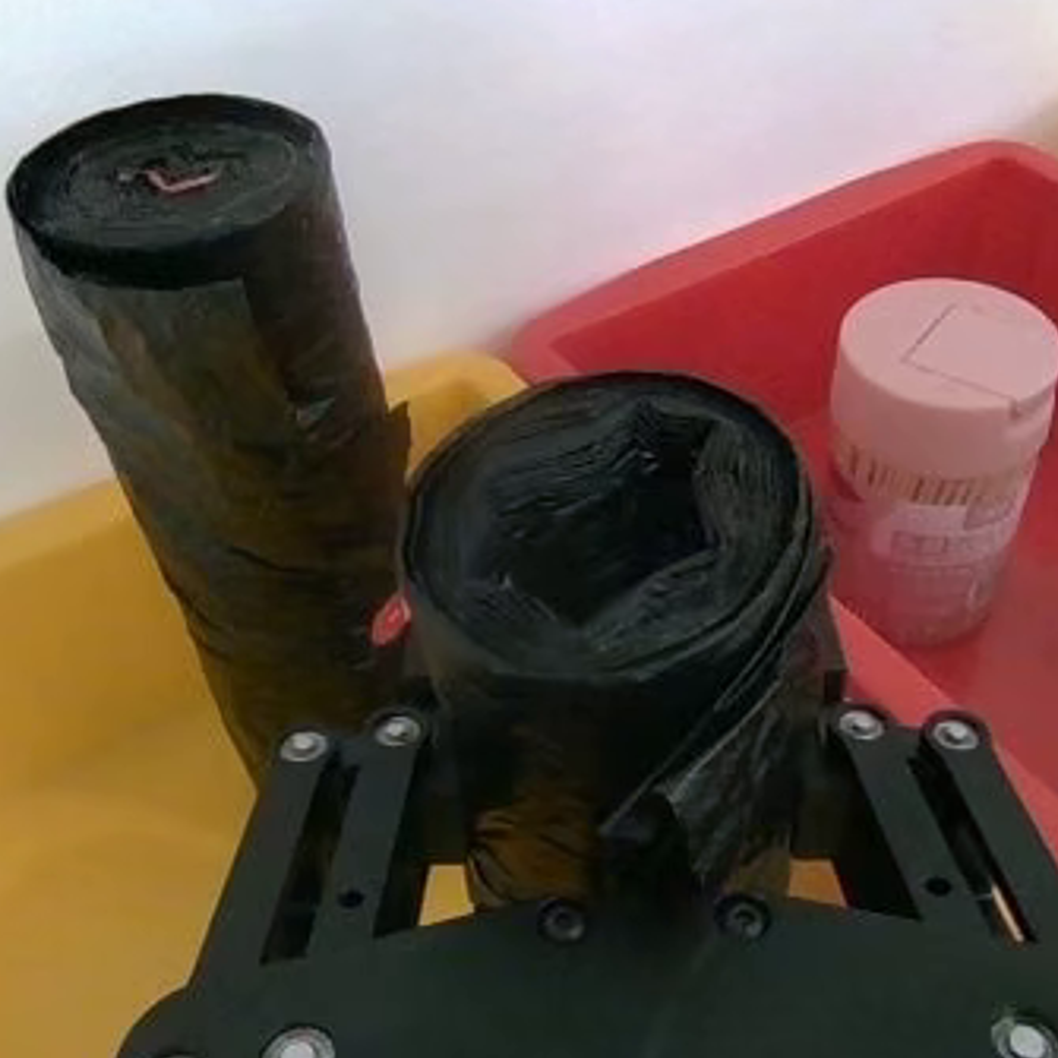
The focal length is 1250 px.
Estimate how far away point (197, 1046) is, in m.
0.105
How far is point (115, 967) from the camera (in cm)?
26.9
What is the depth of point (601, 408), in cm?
14.8
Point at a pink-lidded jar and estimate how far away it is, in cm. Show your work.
Location: (949, 364)
Endpoints: (832, 442), (1030, 482)
Size in pixels = √((1030 - 832)² + (482 - 442)²) = 202 px
Physical size ≈ 4.6 cm
Depth = focal length × physical size / size in pixels = 1250 × 4.6 / 202 = 28.5 cm
